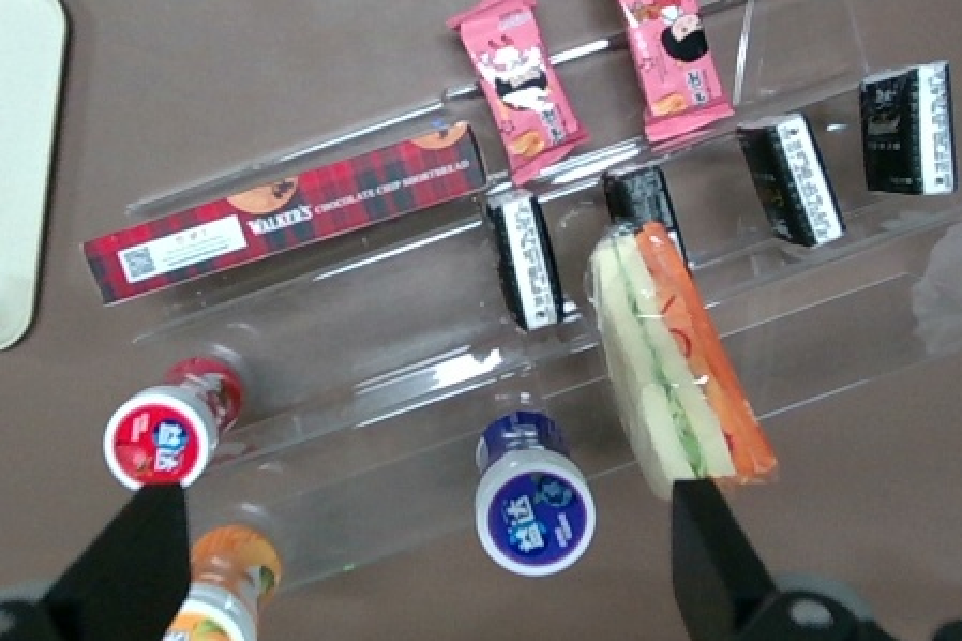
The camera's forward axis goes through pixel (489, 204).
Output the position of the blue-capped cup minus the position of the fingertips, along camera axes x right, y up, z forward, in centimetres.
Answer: (3.0, -8.3, 22.1)
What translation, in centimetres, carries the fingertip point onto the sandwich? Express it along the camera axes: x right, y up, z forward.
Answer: (10.0, -2.2, 24.1)
